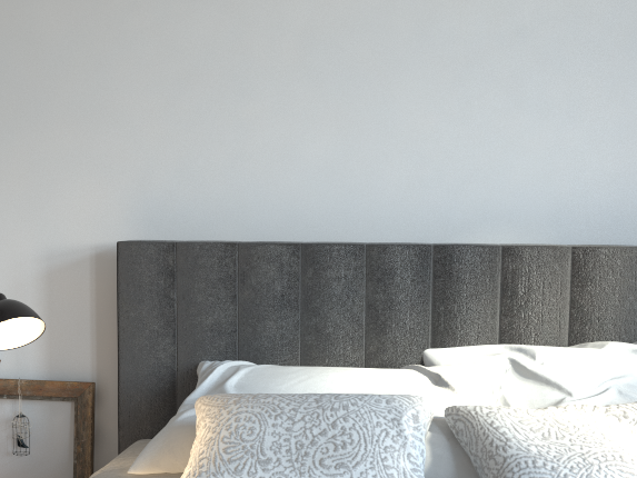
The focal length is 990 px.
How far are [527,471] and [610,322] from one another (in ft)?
2.44

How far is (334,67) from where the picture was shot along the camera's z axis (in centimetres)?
272

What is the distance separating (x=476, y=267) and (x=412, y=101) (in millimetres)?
492

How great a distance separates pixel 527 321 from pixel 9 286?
1.47 m

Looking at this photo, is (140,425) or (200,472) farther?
(140,425)

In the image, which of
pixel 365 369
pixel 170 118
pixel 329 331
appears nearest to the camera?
pixel 365 369

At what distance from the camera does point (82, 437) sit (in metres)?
2.78

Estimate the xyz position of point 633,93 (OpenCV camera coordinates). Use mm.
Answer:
(802, -369, 2648)

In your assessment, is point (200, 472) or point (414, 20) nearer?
point (200, 472)

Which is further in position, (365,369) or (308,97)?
(308,97)

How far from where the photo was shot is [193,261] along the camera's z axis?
261 centimetres

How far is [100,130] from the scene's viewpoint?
2.79 m

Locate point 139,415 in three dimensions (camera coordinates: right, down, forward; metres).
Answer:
(-0.49, 0.48, 2.64)

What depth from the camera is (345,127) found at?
2.72 m

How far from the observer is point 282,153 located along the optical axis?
2744 mm

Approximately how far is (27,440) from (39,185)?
762mm

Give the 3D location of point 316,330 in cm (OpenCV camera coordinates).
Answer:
(-1, 24, 258)

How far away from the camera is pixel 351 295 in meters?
2.57

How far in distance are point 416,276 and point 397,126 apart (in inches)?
16.9

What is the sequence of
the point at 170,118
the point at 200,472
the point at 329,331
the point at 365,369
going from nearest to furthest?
the point at 200,472, the point at 365,369, the point at 329,331, the point at 170,118

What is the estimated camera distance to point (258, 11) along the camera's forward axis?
2.74 metres

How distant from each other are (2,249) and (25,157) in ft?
0.92

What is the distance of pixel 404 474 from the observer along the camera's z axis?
6.22 feet
